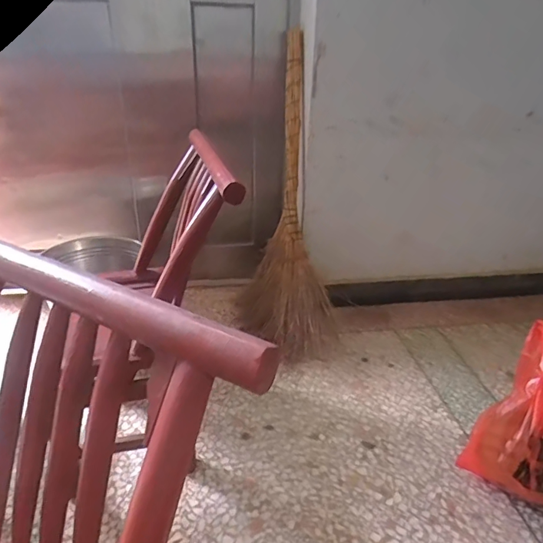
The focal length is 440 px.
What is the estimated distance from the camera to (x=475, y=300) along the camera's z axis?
148.0 cm

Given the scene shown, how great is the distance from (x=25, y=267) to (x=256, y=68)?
1.090 meters

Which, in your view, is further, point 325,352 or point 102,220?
point 102,220

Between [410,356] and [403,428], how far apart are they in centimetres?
28.4

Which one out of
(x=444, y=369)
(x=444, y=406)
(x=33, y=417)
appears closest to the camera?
(x=33, y=417)

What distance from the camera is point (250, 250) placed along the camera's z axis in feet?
5.505

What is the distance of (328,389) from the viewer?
1.184 metres

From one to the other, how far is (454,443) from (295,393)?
39.9cm

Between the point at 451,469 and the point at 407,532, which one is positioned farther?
the point at 451,469

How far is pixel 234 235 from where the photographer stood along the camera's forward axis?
1659 millimetres

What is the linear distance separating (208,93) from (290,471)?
1113 mm

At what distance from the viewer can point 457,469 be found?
3.195 feet

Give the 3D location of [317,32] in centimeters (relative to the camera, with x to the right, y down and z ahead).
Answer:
(11.5, -60.4, 112.0)

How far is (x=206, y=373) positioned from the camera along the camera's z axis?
33.3cm

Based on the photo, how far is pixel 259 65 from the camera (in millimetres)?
1308

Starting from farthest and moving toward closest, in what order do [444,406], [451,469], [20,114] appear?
[20,114] → [444,406] → [451,469]

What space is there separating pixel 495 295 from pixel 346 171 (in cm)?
65.9

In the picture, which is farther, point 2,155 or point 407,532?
point 2,155

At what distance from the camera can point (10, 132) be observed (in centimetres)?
143.5

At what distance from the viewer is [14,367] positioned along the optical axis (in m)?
0.459

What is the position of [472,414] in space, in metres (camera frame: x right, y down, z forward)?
(0.506, 0.361, 1.115)

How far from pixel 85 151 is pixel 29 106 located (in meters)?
0.208

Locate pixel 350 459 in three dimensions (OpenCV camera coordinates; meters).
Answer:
(0.179, 0.424, 1.001)
